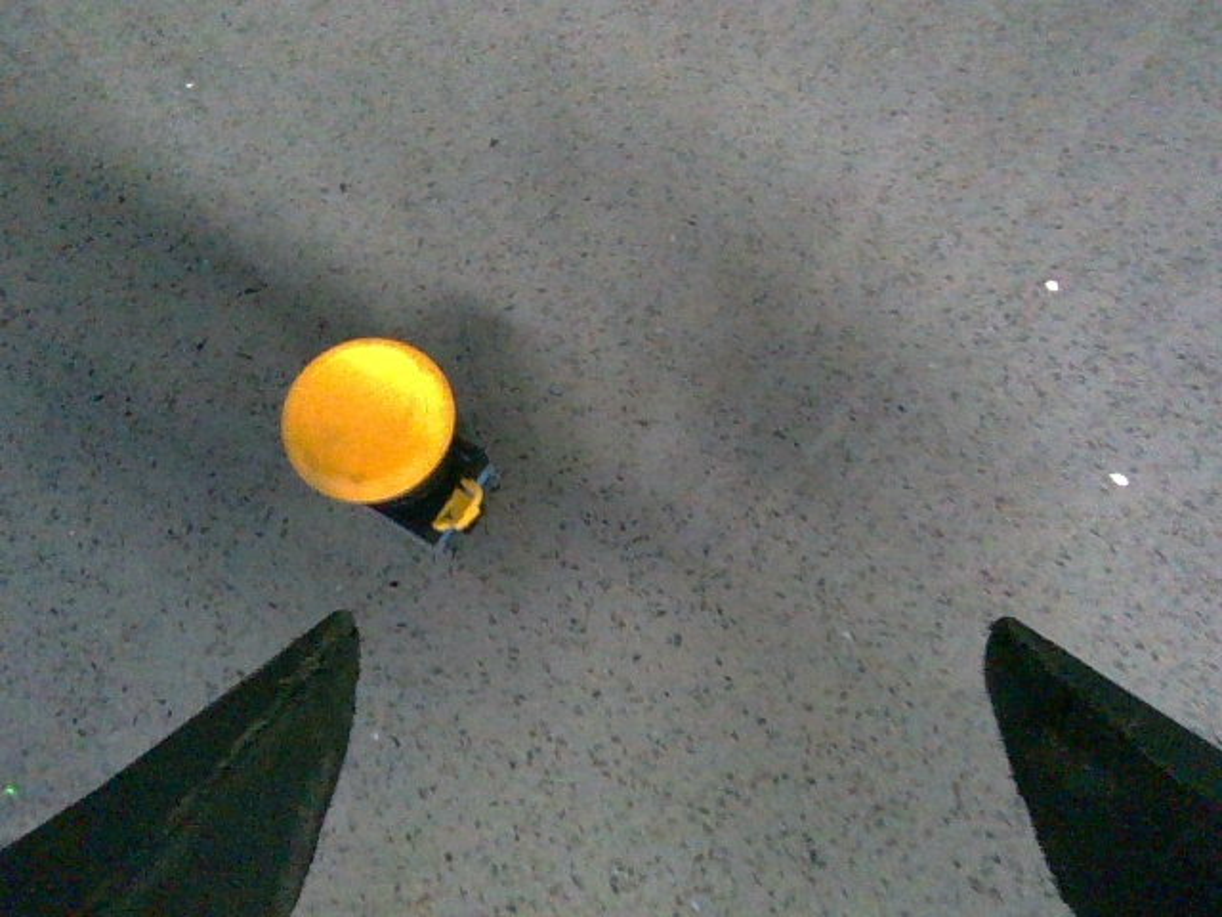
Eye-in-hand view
Input: Can I get the width of the yellow button at (371, 415)? Tell me briefly.
Output: Around 1.5 inches, I'd say.
Input: Estimate the distance from the camera to the yellow button at (371, 415). Tell me briefly.
Output: Somewhere near 6.6 inches.
